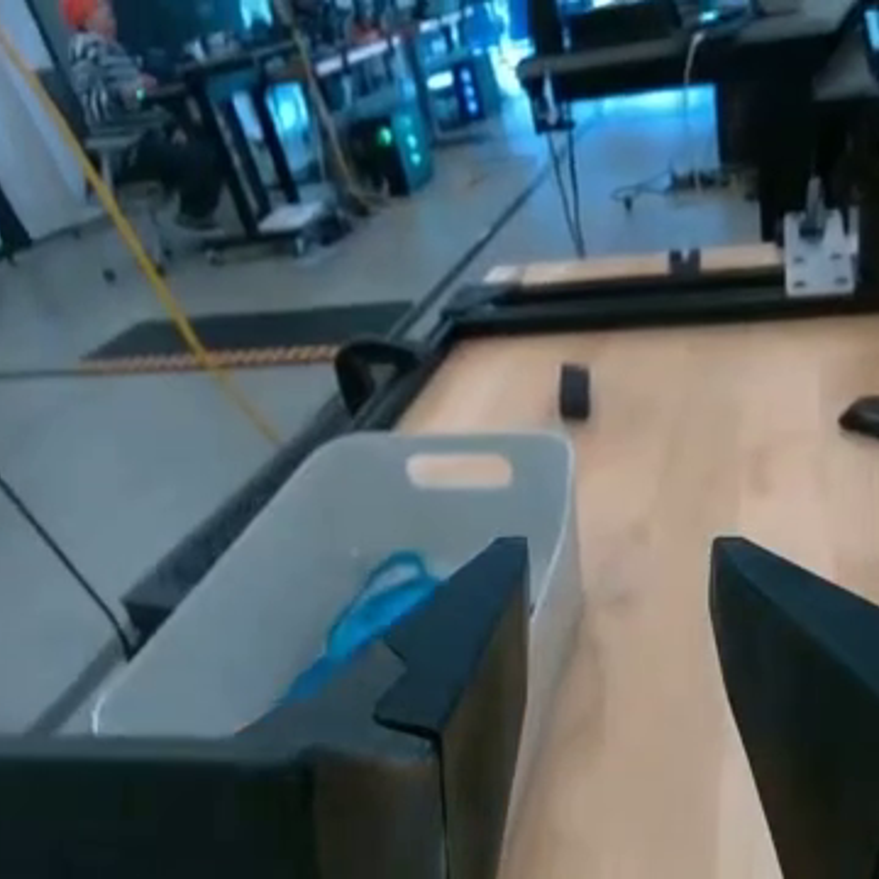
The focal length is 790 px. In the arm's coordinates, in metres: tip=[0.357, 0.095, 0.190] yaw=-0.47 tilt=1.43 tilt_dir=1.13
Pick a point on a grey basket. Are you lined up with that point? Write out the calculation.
Grey basket: at (355, 511)
Where the gripper would land if lowered straight down: below the picture
Gap right in the picture ≈ -0.144 m
Gap up in the picture ≈ 0.264 m
Picture right, in the arm's axes = (cos(yaw), sin(yaw)) = (cos(-0.47), sin(-0.47)) = (0.892, -0.453)
Picture up, in the arm's axes = (-sin(yaw), cos(yaw)) = (0.453, 0.892)
Move = gap right × picture right + gap up × picture up = -0.144 × (0.892, -0.453) + 0.264 × (0.453, 0.892) = (-0.009, 0.301) m
Target = tip + move = (0.357, 0.095) + (-0.009, 0.301) = (0.348, 0.396) m
Distance to move = √((-0.009)² + 0.301²) = 0.301 m
Lined up (within 0.02 m)? 0.301 ≥ 0.02, so no
